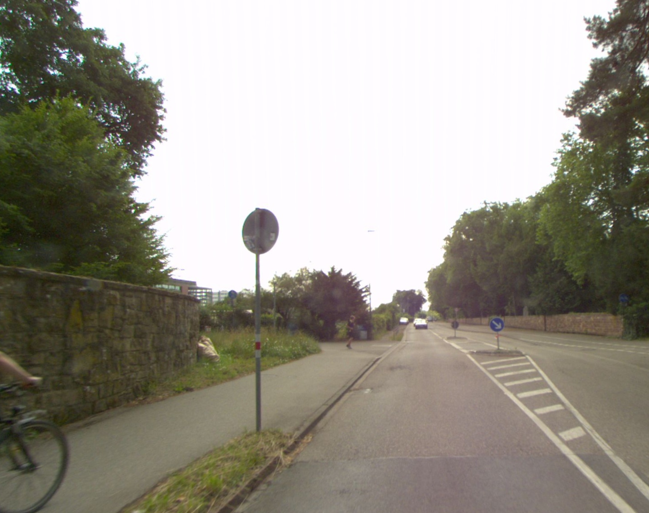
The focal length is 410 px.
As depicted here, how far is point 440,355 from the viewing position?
16.3 m

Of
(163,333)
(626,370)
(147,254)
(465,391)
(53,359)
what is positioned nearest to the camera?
(53,359)

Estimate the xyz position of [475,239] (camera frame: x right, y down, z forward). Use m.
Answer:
(27.45, -3.56, 71.48)

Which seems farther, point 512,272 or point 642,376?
point 512,272

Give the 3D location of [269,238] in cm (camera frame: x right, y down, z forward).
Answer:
(-61, -19, 546)

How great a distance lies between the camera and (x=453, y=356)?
15.5 metres

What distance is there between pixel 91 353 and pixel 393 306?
51.8 meters

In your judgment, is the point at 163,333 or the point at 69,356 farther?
the point at 163,333

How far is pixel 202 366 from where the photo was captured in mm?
12002

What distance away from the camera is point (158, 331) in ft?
29.0

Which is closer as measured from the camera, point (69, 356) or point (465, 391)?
point (69, 356)

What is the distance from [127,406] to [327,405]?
3277 millimetres

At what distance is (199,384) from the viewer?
980 centimetres

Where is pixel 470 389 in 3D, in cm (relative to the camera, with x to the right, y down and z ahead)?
(328, 294, 849)

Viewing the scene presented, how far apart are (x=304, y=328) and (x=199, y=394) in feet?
64.6

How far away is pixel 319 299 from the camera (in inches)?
1066

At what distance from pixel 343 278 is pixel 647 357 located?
18456 millimetres

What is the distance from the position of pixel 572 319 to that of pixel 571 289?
16.0 feet

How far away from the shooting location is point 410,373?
11556 mm

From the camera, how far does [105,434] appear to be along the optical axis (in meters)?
6.16

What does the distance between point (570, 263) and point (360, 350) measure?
2417cm

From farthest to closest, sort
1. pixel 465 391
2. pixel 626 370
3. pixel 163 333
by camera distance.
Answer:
pixel 626 370 → pixel 163 333 → pixel 465 391

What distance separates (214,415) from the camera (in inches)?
279
